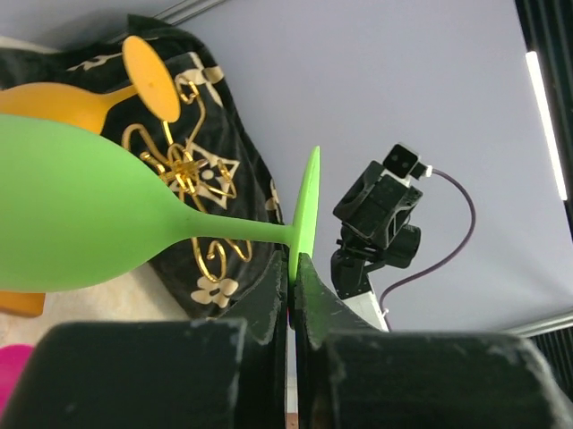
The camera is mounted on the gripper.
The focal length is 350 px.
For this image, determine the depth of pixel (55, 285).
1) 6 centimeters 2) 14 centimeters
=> 2) 14 centimeters
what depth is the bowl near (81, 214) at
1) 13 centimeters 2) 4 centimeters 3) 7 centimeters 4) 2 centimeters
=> 1) 13 centimeters
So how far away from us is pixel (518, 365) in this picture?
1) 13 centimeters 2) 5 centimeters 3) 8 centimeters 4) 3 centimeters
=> 4) 3 centimeters
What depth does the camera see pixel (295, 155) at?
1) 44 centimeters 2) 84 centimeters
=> 2) 84 centimeters
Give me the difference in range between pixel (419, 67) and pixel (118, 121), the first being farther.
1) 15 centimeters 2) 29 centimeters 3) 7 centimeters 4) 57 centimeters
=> 1) 15 centimeters
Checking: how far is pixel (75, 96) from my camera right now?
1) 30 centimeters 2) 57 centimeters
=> 1) 30 centimeters
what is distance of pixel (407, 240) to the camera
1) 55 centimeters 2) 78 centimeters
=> 1) 55 centimeters
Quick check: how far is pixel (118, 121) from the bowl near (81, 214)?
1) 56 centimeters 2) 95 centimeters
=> 1) 56 centimeters
